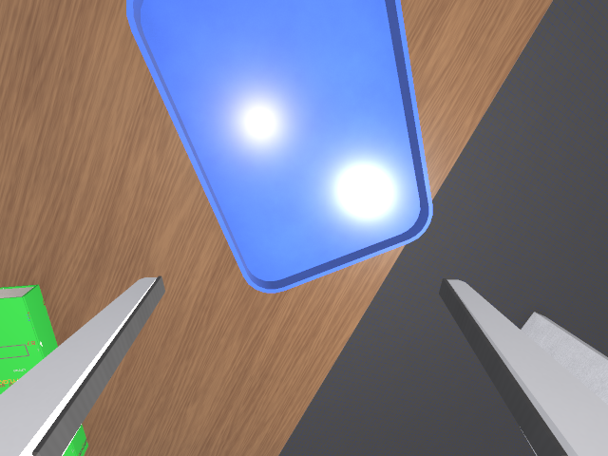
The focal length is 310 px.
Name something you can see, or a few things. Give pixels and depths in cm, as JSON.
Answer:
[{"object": "tray", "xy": [294, 126], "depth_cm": 31.8}]

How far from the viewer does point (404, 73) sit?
308 mm

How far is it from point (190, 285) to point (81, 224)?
12.7 centimetres

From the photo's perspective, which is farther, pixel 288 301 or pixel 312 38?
pixel 288 301

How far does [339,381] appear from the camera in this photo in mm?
1306

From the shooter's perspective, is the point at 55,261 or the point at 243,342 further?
the point at 243,342

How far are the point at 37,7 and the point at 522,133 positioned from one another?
1.30 metres

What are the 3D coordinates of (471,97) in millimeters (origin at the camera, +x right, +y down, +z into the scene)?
(189, -147, 346)

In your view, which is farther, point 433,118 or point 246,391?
point 246,391

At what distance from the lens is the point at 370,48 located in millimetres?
307

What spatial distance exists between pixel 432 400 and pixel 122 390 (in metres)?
1.49

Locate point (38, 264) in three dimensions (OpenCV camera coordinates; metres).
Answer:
(-0.277, 0.038, 0.319)

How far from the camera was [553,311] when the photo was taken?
140.7cm

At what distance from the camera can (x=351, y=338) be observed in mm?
1241

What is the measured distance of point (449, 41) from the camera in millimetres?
321

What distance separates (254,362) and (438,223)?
0.94 metres

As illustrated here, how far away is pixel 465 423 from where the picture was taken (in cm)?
156.2

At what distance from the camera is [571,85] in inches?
41.41
